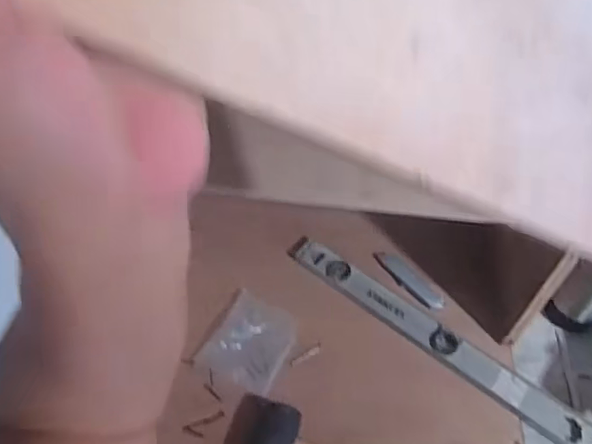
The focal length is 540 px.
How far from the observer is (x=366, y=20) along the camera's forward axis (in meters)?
0.217

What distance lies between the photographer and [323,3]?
0.683 ft

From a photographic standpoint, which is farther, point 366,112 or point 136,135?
point 366,112

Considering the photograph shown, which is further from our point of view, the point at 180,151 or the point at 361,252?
the point at 361,252

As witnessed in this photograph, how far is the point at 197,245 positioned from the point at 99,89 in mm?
842

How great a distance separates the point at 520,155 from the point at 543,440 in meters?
0.720

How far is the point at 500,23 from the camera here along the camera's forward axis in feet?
0.830

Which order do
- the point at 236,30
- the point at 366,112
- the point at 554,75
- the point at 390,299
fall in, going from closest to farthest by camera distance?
the point at 236,30
the point at 366,112
the point at 554,75
the point at 390,299

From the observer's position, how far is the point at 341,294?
991mm

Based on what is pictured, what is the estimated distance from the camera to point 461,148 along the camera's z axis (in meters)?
0.252

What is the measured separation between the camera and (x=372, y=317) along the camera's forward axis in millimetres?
961

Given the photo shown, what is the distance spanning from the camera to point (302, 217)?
1.055 metres

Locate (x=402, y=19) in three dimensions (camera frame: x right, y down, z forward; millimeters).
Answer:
(46, -87, 225)

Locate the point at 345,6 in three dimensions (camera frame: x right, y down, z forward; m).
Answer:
(0.020, -0.087, 0.213)

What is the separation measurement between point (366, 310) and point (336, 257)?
0.395ft

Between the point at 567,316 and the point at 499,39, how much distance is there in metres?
0.848

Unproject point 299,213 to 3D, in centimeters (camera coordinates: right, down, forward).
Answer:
(0.8, -1.7, 105.4)

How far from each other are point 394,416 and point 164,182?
2.601ft

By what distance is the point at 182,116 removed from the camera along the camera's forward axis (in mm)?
198

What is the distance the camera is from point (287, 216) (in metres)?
1.047

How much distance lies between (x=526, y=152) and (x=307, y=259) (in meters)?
0.768

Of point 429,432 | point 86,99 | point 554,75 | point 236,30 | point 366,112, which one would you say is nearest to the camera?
point 86,99

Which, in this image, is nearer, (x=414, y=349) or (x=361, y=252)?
(x=414, y=349)
